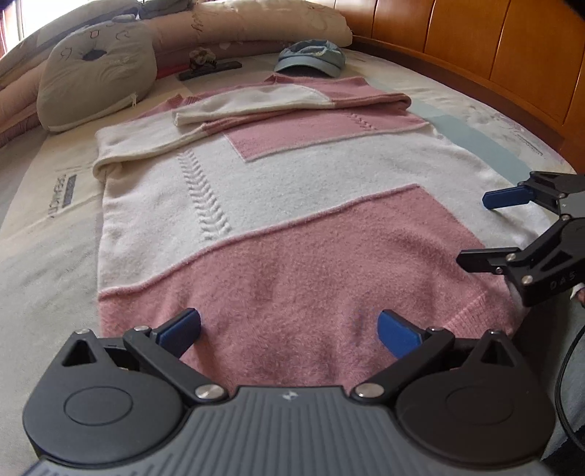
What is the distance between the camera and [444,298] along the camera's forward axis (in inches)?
6.59

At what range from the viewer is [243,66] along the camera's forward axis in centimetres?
59.0

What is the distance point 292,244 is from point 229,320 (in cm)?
7.1

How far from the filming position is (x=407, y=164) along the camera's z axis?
0.908 feet

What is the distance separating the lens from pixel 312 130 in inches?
12.27

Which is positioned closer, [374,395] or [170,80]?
[374,395]

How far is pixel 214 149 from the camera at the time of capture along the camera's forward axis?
0.284 metres

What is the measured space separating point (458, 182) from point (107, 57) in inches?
28.17

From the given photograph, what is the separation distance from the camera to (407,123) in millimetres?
345

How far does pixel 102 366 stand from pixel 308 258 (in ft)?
0.478

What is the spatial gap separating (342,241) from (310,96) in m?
0.278

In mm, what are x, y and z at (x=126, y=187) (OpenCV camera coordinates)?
(-168, -61, 239)

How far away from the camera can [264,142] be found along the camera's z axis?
0.288 m

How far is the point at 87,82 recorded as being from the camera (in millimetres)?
376

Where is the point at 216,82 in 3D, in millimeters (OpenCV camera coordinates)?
(-157, -354, 494)

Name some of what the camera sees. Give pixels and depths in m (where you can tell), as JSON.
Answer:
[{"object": "bed", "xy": [44, 234]}, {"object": "pink-and-white sweater", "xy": [278, 205], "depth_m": 0.222}]

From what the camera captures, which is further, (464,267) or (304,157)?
(304,157)

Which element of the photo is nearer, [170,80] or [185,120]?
[185,120]
